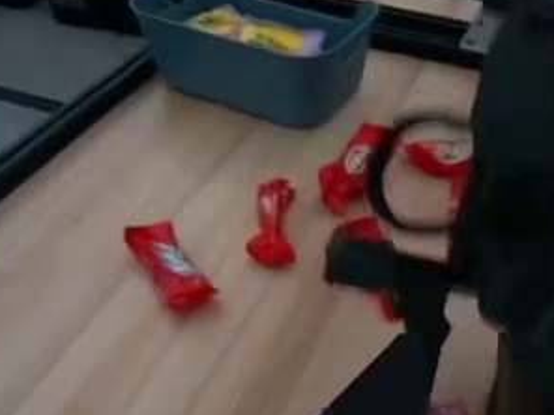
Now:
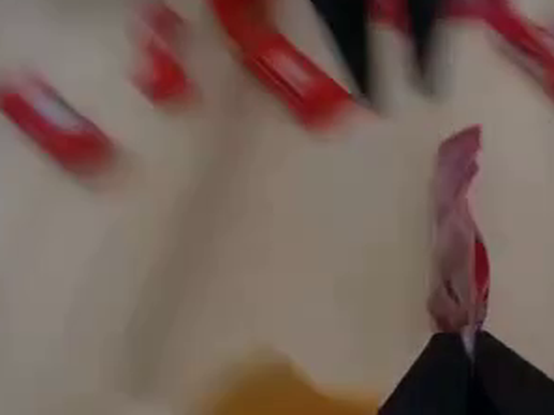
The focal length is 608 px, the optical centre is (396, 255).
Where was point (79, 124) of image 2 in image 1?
[188, 267]
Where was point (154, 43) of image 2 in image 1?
[264, 213]
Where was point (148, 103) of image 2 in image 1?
[251, 263]
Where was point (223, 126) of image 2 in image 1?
[311, 297]
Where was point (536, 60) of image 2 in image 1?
out of view
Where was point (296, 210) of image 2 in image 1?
hidden
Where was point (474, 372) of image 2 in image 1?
on the gripper
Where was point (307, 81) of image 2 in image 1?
hidden
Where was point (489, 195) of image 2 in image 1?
hidden
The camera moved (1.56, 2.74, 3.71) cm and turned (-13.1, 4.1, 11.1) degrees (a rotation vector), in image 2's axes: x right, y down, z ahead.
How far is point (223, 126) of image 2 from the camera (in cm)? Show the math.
In image 1: (311, 297)
Lens distortion: small
Without the rotation = (311, 297) rotated by (13.1, -4.1, -11.1) degrees = (262, 178)
Shift in y = 178 − 126 = 52 px
Pixels from centre = 178 − 255 = -77 px
Depth = (focal length × move down − pixels from centre × move ahead) ÷ shift = (608 × 2.74 − (-77) × 3.71) ÷ 52 = (1665.92 − (-285.67)) ÷ 52 = 1951.59 ÷ 52 = 37.5 cm
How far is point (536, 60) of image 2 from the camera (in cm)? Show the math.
In image 1: out of view, so can't triangulate
Depth by eye ≈ 39.5 cm
